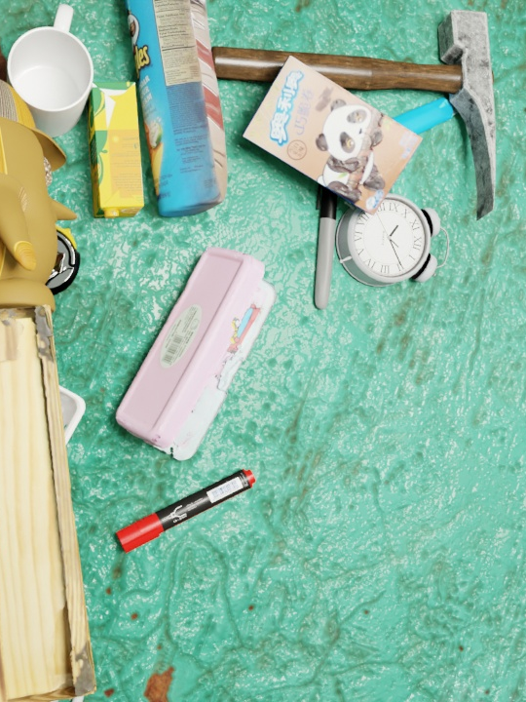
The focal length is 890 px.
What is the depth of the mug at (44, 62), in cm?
81.8
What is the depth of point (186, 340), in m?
0.824
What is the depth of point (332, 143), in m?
0.848
